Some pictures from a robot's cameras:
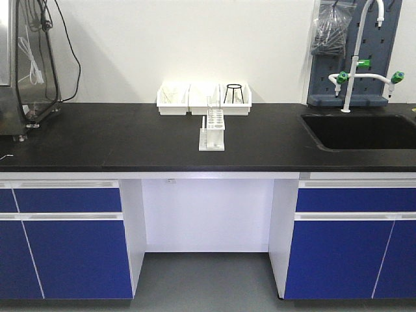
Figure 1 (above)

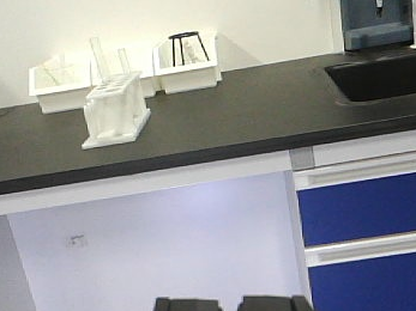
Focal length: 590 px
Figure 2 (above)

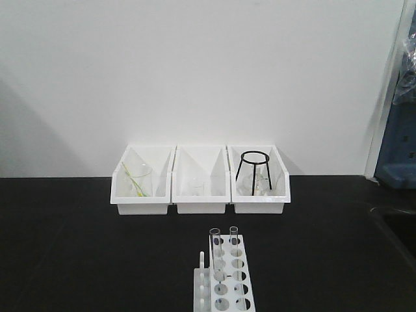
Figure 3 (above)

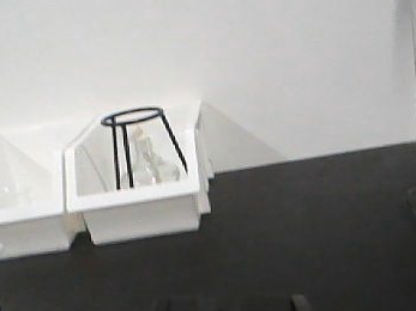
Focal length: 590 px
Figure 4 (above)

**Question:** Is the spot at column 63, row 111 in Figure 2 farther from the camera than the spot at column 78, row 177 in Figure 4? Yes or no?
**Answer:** Yes

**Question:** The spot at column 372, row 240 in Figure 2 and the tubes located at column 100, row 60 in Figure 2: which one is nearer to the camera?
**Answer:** The spot at column 372, row 240 in Figure 2

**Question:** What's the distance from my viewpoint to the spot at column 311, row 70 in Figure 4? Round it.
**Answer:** 86 cm

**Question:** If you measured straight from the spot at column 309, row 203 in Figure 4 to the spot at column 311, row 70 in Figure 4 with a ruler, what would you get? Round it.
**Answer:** 24 cm

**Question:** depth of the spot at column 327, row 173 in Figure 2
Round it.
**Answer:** 98 cm

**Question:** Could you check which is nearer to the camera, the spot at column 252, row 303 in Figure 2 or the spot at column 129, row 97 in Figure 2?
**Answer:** The spot at column 252, row 303 in Figure 2

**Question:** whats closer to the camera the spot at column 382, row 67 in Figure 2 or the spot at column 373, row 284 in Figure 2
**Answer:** The spot at column 373, row 284 in Figure 2

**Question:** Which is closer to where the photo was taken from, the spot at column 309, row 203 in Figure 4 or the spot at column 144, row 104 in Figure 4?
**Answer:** The spot at column 309, row 203 in Figure 4

